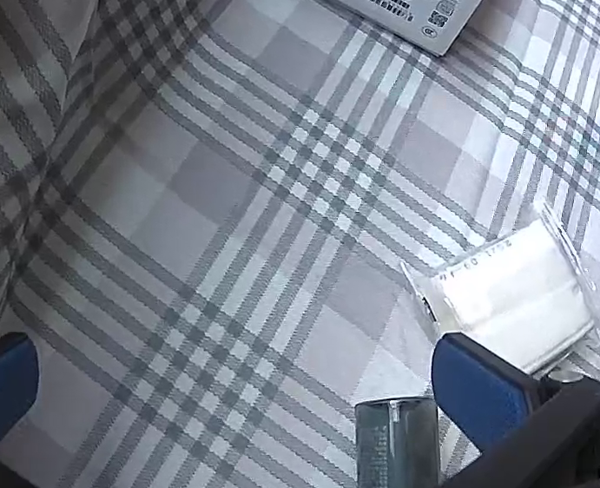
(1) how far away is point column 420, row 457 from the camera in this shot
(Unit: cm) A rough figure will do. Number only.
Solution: 20
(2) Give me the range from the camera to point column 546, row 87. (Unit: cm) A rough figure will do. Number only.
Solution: 30
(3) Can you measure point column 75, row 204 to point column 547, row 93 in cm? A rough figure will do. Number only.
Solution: 22
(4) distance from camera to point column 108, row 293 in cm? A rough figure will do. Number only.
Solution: 21
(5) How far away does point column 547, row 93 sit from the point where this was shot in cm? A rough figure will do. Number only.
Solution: 30
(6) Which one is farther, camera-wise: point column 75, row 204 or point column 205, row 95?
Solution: point column 205, row 95
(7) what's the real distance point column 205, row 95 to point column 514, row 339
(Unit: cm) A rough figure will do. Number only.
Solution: 15
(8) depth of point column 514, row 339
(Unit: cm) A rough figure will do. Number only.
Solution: 22
